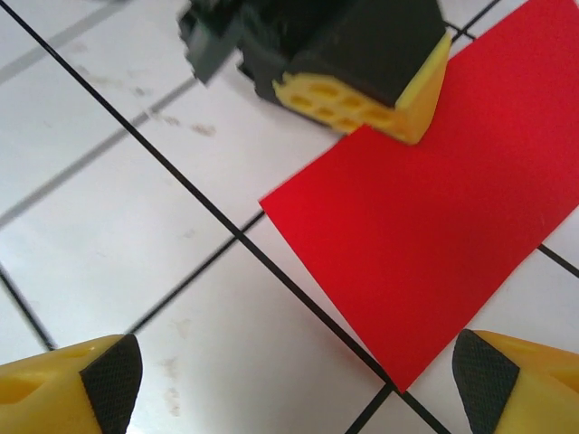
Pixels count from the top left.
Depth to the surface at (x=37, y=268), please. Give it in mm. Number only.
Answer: 181
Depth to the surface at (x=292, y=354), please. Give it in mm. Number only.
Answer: 160
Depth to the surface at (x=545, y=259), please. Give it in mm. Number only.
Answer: 173
